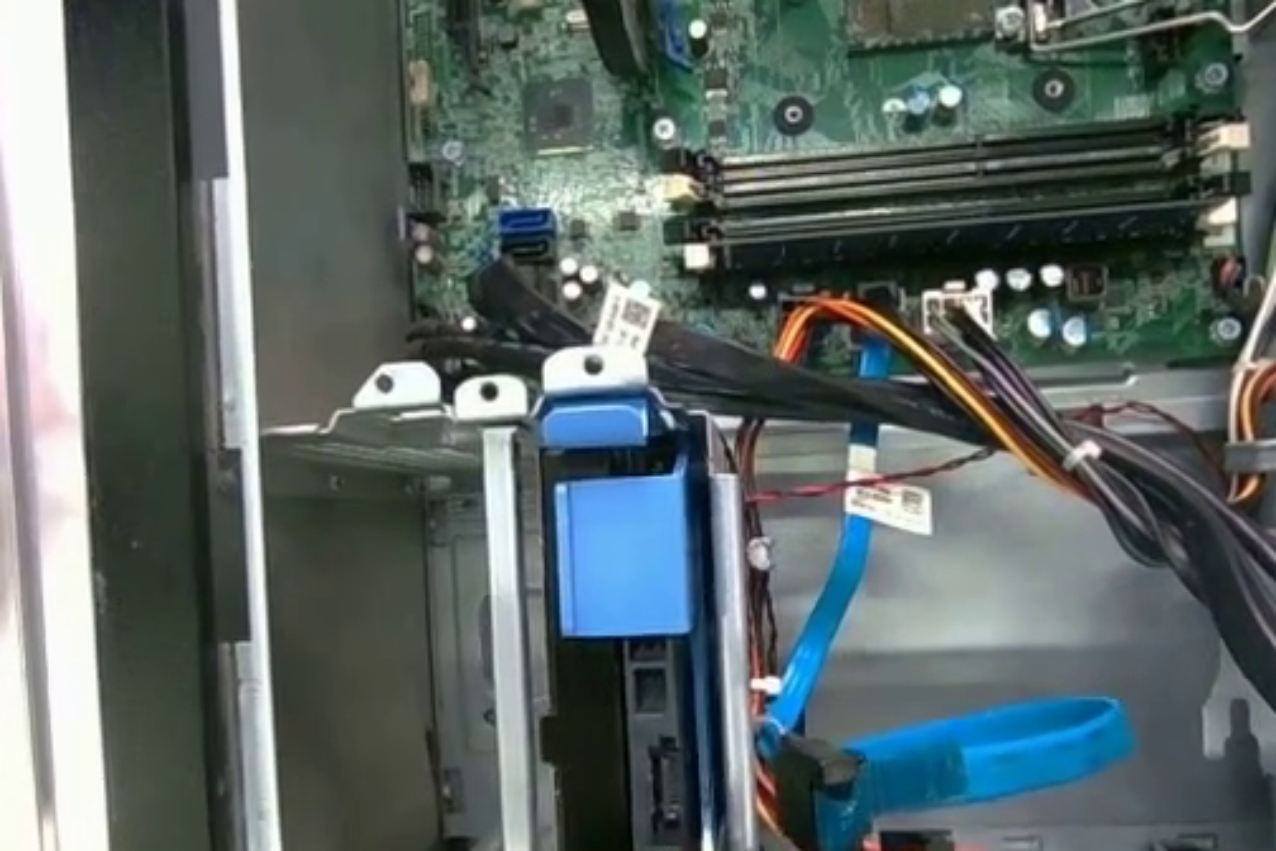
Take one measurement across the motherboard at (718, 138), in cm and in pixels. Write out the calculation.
True size: about 23.9 cm
Edges: (408, 138), (1244, 138)
Size in the image = 1244 - 408 = 836 px
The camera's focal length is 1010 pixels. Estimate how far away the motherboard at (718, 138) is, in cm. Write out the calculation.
Distance = focal length * true size / size in the image = 1010 * 23.9 / 836 = 28.9 cm
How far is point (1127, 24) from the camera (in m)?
0.28
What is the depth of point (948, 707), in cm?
31.4
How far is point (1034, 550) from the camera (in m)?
0.31
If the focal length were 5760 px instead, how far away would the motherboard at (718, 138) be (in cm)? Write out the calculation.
Distance = focal length * true size / size in the image = 5760 * 23.9 / 836 = 164.7 cm
